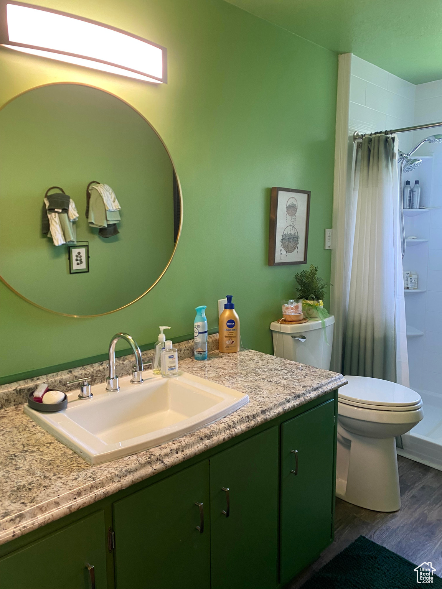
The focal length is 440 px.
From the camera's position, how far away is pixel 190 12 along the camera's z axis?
178 cm

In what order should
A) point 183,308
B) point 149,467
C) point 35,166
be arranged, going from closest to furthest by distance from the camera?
1. point 149,467
2. point 35,166
3. point 183,308

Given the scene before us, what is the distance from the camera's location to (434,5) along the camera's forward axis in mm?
1987

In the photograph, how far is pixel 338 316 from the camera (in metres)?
2.76

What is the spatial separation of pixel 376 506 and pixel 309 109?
2.09 meters

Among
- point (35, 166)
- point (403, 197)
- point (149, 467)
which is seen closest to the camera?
point (149, 467)

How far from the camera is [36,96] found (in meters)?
1.37

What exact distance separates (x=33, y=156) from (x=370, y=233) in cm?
193

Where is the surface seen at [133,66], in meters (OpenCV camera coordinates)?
(-0.31, -0.80, 1.55)

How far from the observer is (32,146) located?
1.37 m

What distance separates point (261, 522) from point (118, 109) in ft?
4.88

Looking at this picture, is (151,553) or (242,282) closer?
(151,553)

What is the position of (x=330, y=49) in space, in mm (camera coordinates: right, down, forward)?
(616, -1379, 2490)

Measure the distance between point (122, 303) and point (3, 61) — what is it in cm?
85

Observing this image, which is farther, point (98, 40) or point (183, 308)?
point (183, 308)

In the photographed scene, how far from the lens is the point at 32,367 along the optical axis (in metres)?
1.46

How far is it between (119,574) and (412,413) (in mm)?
1516

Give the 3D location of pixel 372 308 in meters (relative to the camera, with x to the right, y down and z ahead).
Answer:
(0.91, 0.08, 2.66)

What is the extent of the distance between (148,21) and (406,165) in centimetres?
207

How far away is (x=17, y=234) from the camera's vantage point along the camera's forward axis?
1.36 m

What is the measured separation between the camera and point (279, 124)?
2.24 meters

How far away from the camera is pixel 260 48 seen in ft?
6.88

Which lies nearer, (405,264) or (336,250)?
(336,250)
